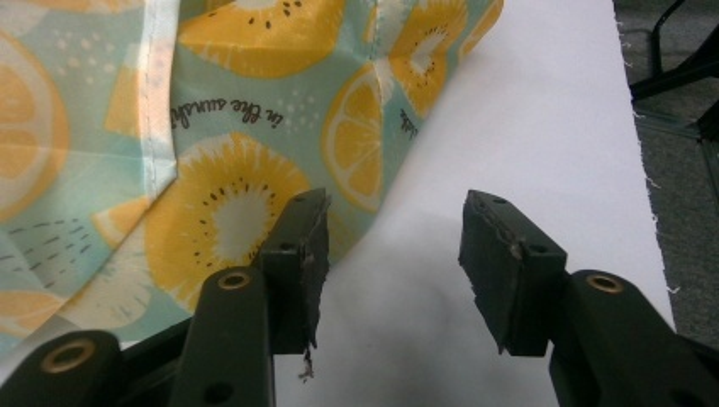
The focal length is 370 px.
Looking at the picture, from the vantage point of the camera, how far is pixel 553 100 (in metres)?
0.180

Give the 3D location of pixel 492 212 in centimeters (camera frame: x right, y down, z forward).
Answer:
(3.1, 0.2, 8.6)

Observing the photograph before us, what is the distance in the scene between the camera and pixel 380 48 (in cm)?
11.4

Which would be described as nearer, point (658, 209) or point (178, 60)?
point (178, 60)

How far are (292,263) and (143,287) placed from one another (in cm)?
4.5

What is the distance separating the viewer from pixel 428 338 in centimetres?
11.1

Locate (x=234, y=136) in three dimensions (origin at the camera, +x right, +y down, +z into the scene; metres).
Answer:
(-0.032, -0.017, 0.095)

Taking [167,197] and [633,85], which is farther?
[633,85]

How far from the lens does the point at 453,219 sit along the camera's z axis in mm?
137

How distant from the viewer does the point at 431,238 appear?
0.431ft

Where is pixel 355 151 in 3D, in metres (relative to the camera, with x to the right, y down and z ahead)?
(-0.001, -0.016, 0.114)

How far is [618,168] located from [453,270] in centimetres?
9.3

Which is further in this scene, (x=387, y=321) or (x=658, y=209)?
(x=658, y=209)

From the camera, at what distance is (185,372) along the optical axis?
48 mm

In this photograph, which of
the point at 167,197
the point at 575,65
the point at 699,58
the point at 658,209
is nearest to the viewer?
the point at 167,197

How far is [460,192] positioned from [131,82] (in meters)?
0.113

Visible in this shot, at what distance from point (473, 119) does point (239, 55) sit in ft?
0.371

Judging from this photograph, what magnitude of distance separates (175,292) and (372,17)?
0.092 m

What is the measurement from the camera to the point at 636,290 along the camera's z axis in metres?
0.065

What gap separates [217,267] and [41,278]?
0.037m

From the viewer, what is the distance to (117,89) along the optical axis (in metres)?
0.084

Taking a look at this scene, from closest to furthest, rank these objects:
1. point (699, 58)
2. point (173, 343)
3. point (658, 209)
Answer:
1. point (173, 343)
2. point (658, 209)
3. point (699, 58)

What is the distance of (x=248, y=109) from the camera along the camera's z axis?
9.7cm
